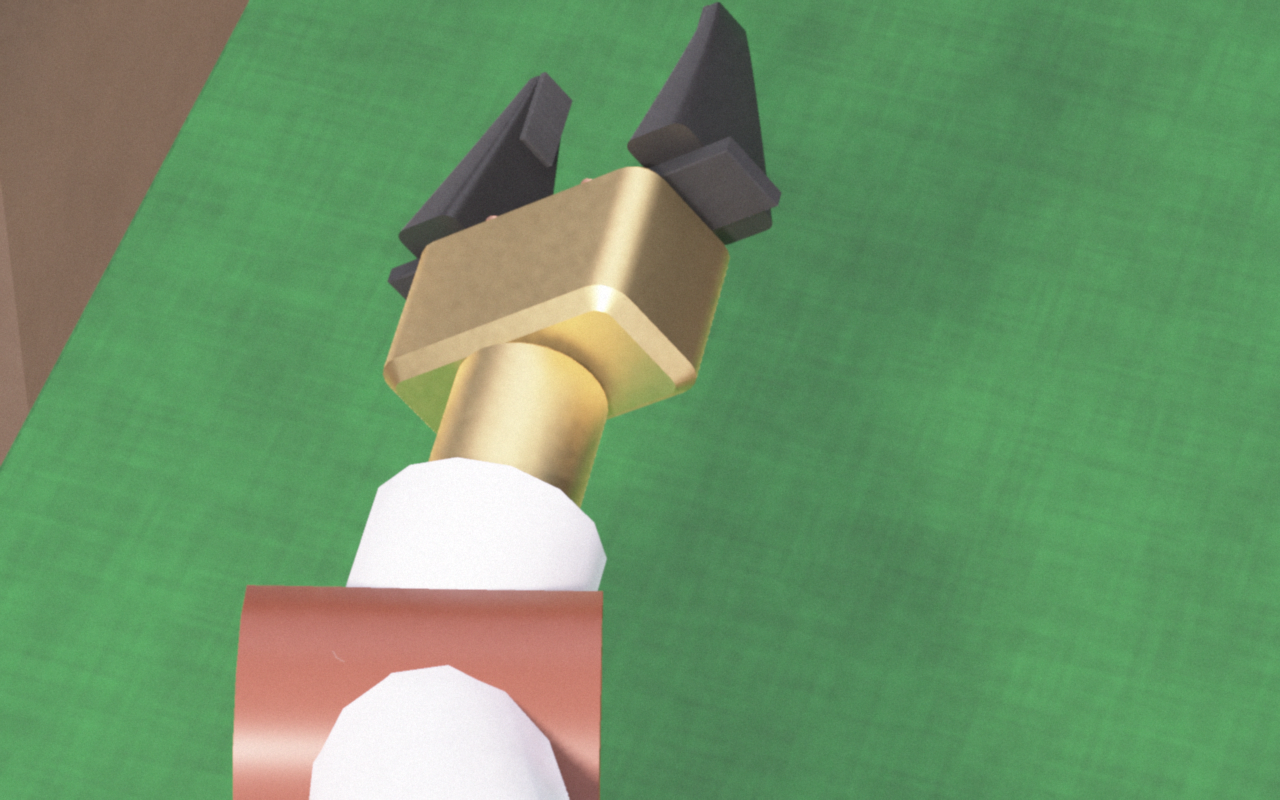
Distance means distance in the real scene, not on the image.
Going straight from the spot at pixel column 1073, row 693 to the spot at pixel column 423, row 628 covers 0.49 m.
The camera sees the spot at pixel column 1073, row 693 at a depth of 1.65 m.
Between the spot at pixel column 505, row 454 and the spot at pixel column 179, row 112, the more distant from the lens is the spot at pixel column 179, row 112.
The distance between the lens and the spot at pixel column 519, row 560 is 1.24 m.
